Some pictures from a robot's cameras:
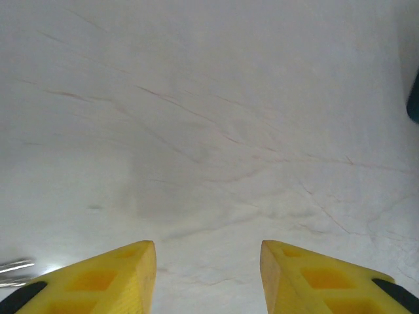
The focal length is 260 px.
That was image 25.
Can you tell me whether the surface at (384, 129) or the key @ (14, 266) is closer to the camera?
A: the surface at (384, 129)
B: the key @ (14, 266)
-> B: the key @ (14, 266)
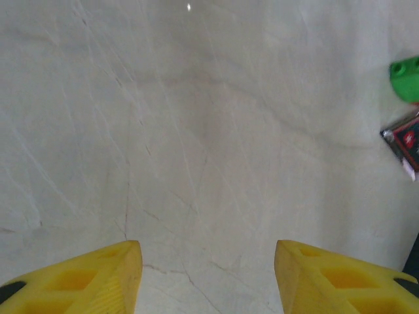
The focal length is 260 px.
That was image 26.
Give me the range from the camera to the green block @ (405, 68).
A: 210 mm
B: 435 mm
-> A: 210 mm
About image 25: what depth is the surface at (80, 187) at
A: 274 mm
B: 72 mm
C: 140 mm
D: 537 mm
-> C: 140 mm
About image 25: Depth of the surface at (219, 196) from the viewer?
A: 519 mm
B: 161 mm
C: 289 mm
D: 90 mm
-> B: 161 mm
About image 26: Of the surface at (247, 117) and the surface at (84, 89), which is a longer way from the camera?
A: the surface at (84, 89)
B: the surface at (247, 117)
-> B: the surface at (247, 117)
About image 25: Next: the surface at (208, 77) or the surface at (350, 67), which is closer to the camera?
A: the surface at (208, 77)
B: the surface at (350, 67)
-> A: the surface at (208, 77)
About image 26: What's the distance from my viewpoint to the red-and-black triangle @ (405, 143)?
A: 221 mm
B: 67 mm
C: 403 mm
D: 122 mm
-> A: 221 mm
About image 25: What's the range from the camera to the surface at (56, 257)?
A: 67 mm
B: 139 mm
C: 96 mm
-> B: 139 mm
